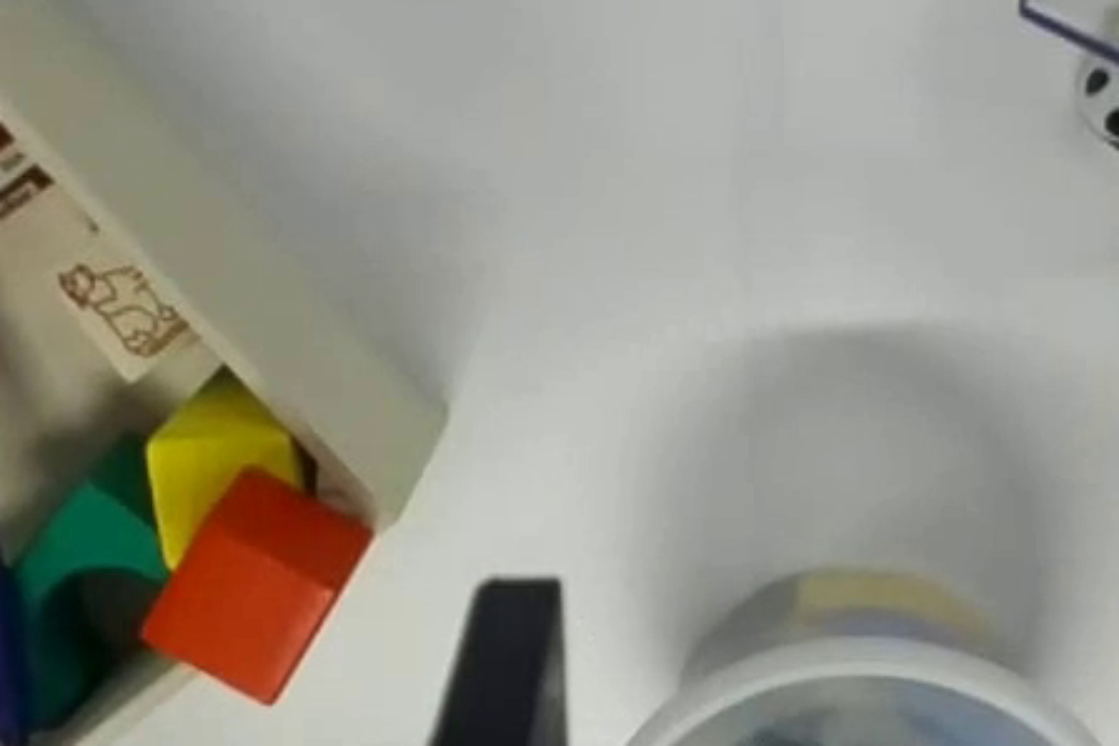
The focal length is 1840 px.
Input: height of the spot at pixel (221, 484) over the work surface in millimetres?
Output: 62
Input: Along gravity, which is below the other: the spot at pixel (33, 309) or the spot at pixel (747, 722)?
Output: spot at pixel (33, 309)
